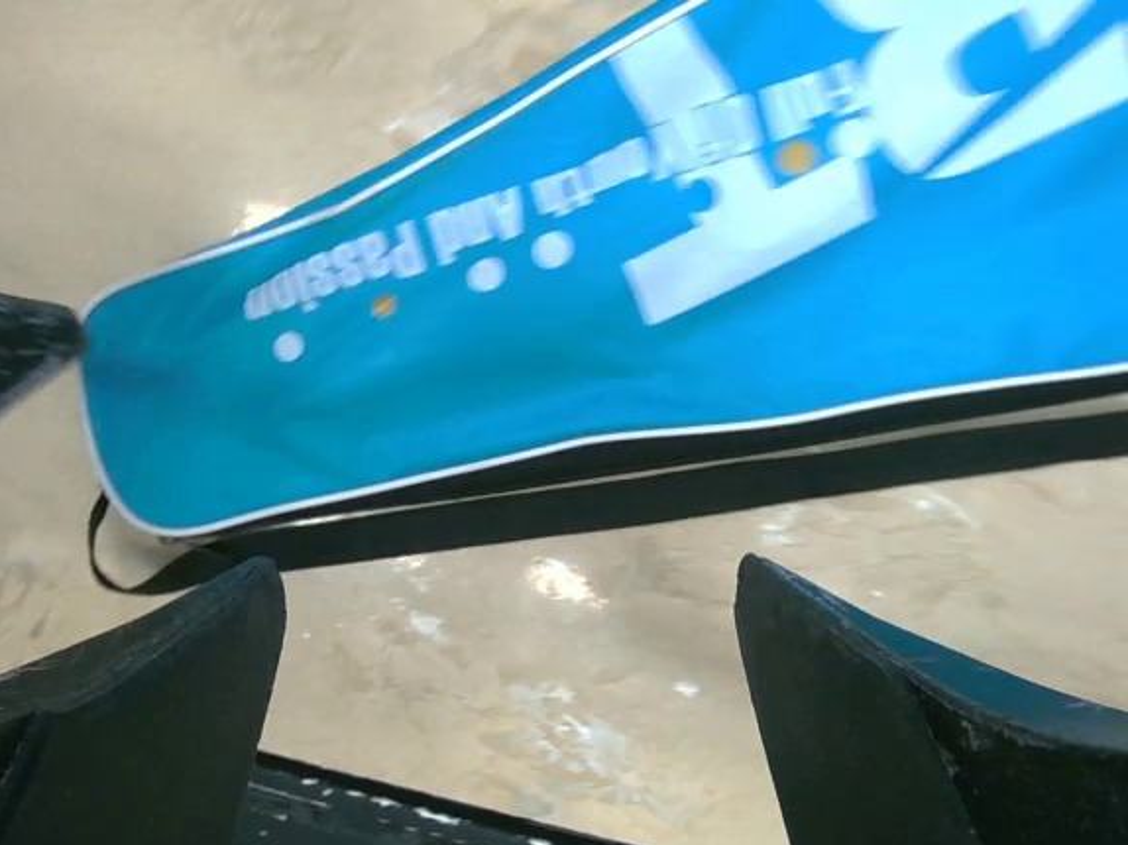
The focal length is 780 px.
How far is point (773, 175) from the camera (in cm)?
25.7
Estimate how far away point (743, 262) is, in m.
0.265
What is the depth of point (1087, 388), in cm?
26.7
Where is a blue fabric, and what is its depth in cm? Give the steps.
Position in the image: (755, 215)
Endpoints: (579, 51), (646, 432)
Size in pixels = √((646 - 579)² + (432 - 51)²) = 387 px
Physical size ≈ 14.0 cm
Distance = focal length · physical size / size in pixels = 780 · 14.0 / 387 = 28.2 cm
